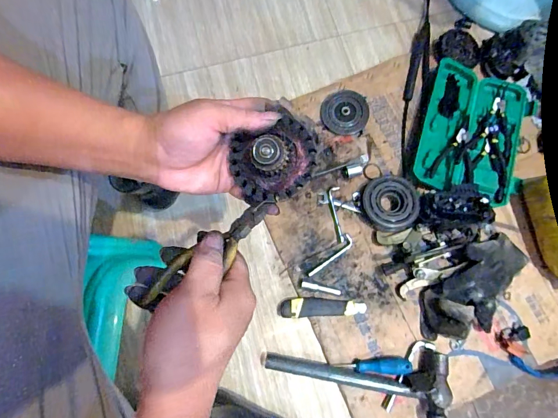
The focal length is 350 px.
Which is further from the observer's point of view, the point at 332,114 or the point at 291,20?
the point at 291,20

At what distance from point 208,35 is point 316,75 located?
284 mm

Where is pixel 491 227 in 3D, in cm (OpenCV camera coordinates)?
(43.7, 3.9, 72.1)

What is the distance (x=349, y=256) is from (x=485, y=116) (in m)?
0.440

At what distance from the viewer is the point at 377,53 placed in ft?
2.810

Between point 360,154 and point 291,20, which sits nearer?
point 360,154

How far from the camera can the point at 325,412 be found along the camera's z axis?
26.00 inches

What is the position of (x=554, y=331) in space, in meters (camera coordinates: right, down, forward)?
(0.535, 0.238, 0.680)

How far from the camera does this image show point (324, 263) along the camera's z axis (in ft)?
2.306

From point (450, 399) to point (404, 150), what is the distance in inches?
19.30

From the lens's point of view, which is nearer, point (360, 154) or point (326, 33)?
point (360, 154)

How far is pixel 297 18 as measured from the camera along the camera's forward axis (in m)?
0.875

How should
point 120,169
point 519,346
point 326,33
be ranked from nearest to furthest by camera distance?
point 120,169
point 519,346
point 326,33

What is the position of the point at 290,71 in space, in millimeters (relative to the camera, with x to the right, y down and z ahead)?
(29, -329, 839)

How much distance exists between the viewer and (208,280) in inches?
9.27

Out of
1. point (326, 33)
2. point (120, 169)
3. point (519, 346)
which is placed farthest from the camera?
point (326, 33)

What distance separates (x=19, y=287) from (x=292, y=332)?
0.484m

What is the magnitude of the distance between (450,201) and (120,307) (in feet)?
1.993

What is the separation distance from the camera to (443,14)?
87.3cm

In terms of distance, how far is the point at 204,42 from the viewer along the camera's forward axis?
85.6cm

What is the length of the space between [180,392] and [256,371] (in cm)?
51.5

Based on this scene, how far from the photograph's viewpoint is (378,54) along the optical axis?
85.6 centimetres

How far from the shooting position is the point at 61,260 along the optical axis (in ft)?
1.137
